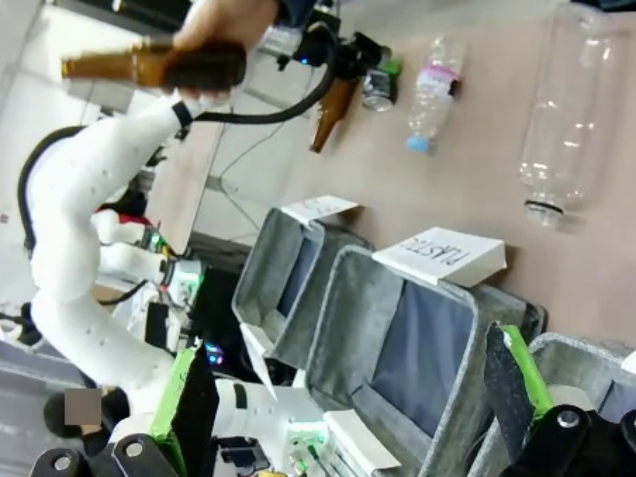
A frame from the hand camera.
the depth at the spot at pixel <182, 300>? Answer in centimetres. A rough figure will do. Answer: 186 centimetres
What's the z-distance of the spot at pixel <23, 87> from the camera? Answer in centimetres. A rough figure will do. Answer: 452 centimetres
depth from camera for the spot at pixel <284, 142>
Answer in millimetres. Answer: 2202 millimetres
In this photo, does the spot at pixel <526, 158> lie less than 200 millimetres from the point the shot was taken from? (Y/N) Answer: N
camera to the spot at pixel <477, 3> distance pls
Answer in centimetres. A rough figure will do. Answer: 198 centimetres
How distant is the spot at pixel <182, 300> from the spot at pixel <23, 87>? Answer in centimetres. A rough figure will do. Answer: 408 centimetres
